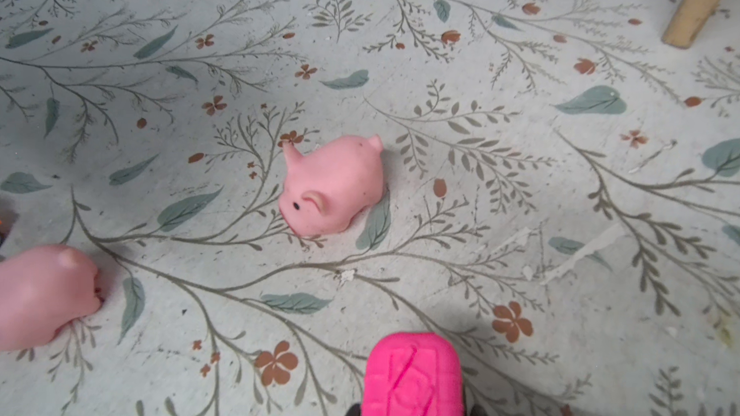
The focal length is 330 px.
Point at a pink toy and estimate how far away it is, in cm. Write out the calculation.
Position in the image: (20, 297)
Endpoints: (23, 253), (32, 346)
Size in pixels = sqrt((32 - 23)^2 + (346 - 253)^2) = 93 px
Actual size: about 3.4 cm
Distance = focal length * actual size / size in pixels = 330 * 3.4 / 93 = 12.1 cm
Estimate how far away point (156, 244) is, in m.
0.152
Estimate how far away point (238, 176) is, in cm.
16.6
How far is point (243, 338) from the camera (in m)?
0.129
